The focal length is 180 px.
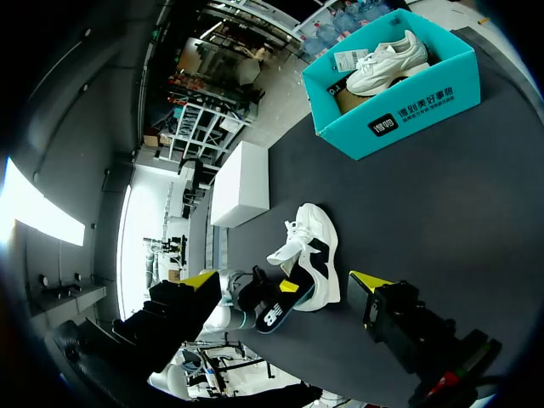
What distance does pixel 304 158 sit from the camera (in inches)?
23.72

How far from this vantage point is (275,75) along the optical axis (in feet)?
9.52

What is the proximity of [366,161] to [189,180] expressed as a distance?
12.975ft

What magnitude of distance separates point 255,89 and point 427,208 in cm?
448.7

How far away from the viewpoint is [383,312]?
0.191 ft

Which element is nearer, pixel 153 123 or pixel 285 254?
pixel 285 254

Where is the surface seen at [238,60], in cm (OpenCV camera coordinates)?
(-131.0, -420.5, 363.2)

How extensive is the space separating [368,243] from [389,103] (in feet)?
0.99

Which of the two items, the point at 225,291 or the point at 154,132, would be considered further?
the point at 154,132

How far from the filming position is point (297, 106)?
6.836 feet

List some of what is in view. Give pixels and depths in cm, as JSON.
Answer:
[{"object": "teal shoebox", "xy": [417, 94], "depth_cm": 20.2}]

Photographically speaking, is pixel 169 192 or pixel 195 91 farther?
pixel 169 192

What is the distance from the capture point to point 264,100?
301.0cm

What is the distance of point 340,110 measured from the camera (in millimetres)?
484

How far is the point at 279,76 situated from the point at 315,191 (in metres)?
3.34

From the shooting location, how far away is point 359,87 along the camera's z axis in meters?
0.38

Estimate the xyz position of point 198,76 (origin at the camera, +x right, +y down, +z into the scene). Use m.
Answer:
(-1.704, -2.633, 2.491)

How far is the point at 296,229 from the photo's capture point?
17.82 inches
